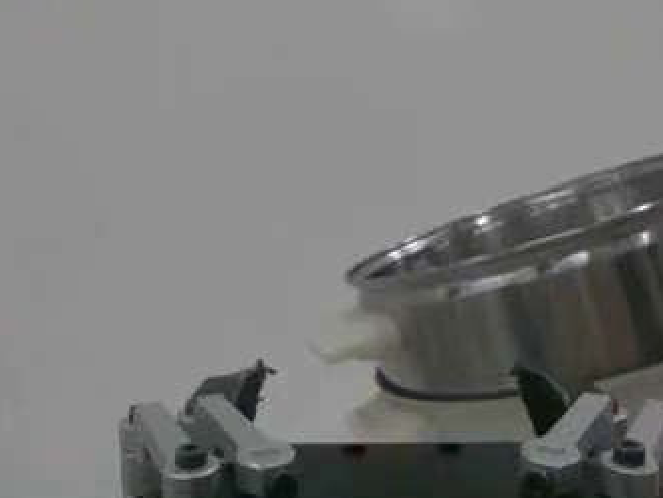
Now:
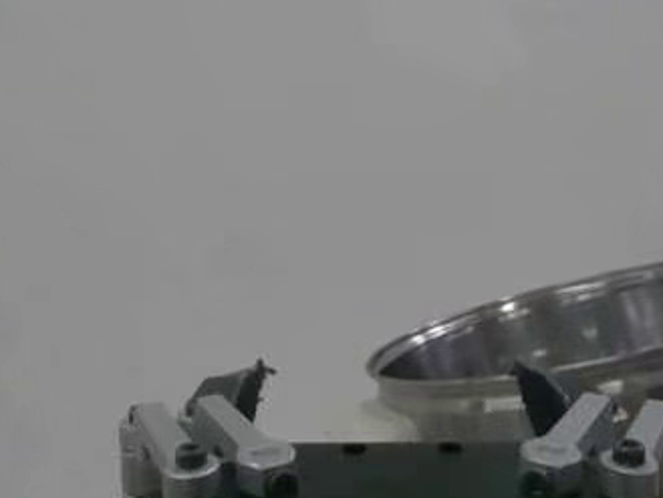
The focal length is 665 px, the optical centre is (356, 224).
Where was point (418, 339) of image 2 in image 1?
[395, 255]
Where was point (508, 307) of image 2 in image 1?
[482, 220]
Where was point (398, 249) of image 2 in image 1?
[369, 178]
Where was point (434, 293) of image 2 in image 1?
[408, 220]
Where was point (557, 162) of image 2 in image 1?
[521, 83]
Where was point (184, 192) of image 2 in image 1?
[151, 134]
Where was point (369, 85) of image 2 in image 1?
[330, 15]
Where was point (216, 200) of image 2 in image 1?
[184, 140]
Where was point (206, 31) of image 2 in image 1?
out of view
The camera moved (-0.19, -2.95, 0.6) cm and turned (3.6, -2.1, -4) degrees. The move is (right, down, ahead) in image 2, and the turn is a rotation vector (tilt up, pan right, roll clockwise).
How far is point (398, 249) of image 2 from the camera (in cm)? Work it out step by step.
Same point in image 1: (369, 178)
Lens distortion: small
Corrected for the turn = (369, 178) rotated by (-3.6, 2.1, 4) degrees = (395, 222)
Parallax in y = 222 - 249 = -27 px
Pixels from centre = 222 - 224 = -2 px
Depth = (focal length * move down - pixels from centre * move ahead) / parallax = (665 * (-2.95) - (-2) * 0.6) / (-27) = (-1961.75 - (-1.2)) / (-27) = -1960.55 / (-27) = 72.6 cm
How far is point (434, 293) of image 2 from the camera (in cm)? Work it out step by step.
Same point in image 1: (408, 220)
Lens distortion: small
Corrected for the turn = (408, 220) rotated by (-3.6, 2.1, 4) degrees = (431, 266)
Parallax in y = 266 - 293 = -27 px
Pixels from centre = 266 - 224 = 42 px
Depth = (focal length * move down - pixels from centre * move ahead) / parallax = (665 * (-2.95) - 42 * 0.6) / (-27) = (-1961.75 - 25.2) / (-27) = -1986.95 / (-27) = 73.6 cm
